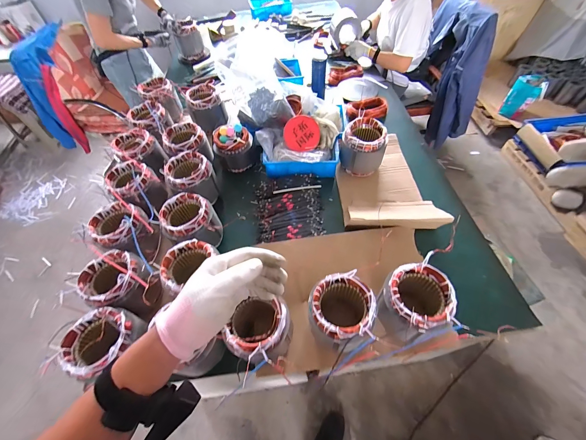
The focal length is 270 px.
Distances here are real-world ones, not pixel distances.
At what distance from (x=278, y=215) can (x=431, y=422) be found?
1.243 meters

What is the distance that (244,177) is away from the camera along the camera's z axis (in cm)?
110.3

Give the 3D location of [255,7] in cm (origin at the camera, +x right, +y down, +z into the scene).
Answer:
(-28.7, -161.6, 204.8)

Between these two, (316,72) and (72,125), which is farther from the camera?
(72,125)

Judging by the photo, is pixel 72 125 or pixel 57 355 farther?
pixel 72 125

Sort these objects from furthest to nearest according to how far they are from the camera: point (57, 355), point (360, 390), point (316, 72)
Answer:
1. point (360, 390)
2. point (316, 72)
3. point (57, 355)

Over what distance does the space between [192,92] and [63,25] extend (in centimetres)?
152.1

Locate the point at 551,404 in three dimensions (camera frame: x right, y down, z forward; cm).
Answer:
(129.0, 91.8, 134.3)

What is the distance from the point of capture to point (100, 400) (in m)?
0.279

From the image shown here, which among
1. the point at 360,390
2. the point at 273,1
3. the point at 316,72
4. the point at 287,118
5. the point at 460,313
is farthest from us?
the point at 273,1

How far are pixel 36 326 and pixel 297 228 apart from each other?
5.902ft

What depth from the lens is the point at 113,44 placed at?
1430 millimetres

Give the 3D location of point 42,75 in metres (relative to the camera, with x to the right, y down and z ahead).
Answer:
(-1.515, -0.876, 1.631)

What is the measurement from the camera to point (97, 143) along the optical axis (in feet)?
6.873

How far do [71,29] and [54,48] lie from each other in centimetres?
24.9

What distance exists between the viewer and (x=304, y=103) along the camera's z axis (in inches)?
44.80

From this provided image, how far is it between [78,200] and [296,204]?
2.156 metres

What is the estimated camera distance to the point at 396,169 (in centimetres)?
106.8

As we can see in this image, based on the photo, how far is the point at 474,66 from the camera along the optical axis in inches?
65.58

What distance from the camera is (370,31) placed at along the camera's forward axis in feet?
5.942

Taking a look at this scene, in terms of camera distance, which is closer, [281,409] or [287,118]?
[287,118]

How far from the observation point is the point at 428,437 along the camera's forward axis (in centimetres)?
124.4

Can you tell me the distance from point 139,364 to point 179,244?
0.482 metres
